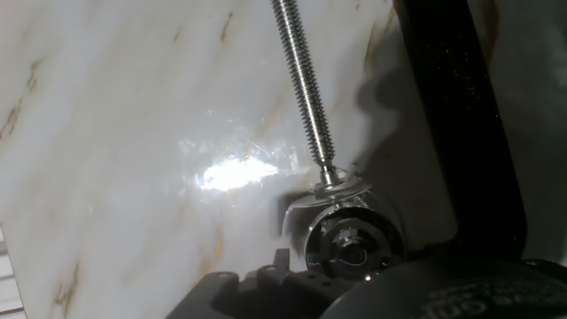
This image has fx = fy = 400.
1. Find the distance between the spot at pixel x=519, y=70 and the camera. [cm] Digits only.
29.2
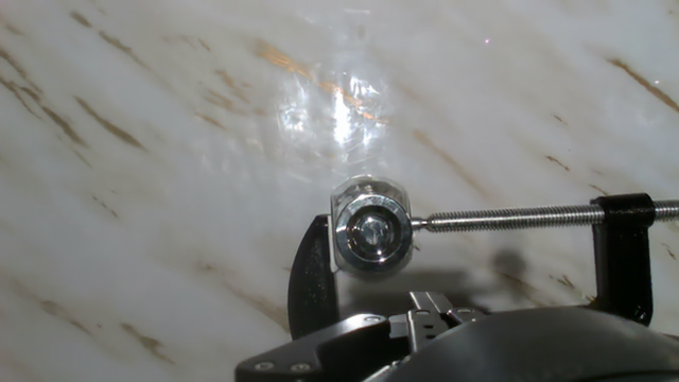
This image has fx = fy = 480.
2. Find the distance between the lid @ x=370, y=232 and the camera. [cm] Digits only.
33.4
